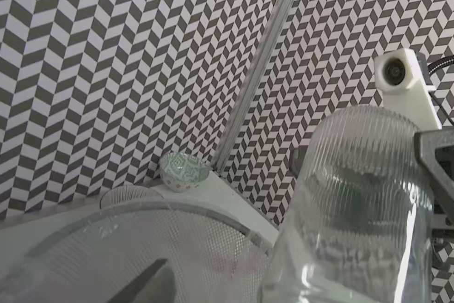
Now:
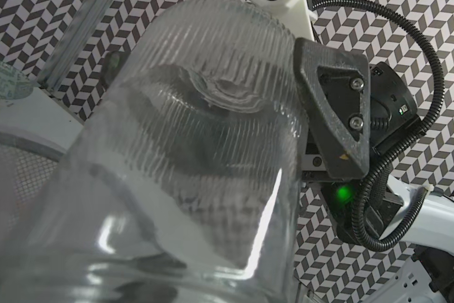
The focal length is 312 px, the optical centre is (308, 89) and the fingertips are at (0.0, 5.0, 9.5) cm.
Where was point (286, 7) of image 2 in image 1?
[407, 88]
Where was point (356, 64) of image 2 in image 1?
out of view
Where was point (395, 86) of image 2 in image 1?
out of view
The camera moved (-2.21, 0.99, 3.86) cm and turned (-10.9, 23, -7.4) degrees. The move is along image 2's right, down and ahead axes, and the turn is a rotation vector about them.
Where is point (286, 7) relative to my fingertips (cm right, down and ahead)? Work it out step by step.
In image 1: (407, 88)
Lens distortion: small, but non-square pixels can throw off triangulation
Estimated depth ≈ 21.7 cm
Right of the camera ≈ -1.5 cm
Down from the camera ≈ -5.4 cm
Offset = (right, down, depth) - fingertips = (-1.5, -5.4, 21.7) - (0.0, 5.0, 9.5) = (-1.5, -10.4, 12.2) cm
Would the fingertips close on that exact spot? no
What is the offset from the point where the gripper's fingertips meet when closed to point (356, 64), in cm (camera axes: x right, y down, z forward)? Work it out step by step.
In image 1: out of view, so can't triangulate
Estimated depth ≈ 18.0 cm
Right of the camera = (x - centre x) · depth / focal length = (356 - 308) · 18.0 / 312 = 2.8 cm
Down from the camera = (y - centre y) · depth / focal length = (64 - 89) · 18.0 / 312 = -1.4 cm
Offset = (right, down, depth) - fingertips = (2.8, -1.4, 18.0) - (0.0, 5.0, 9.5) = (2.8, -6.4, 8.5) cm
Would the fingertips close on that exact spot? no
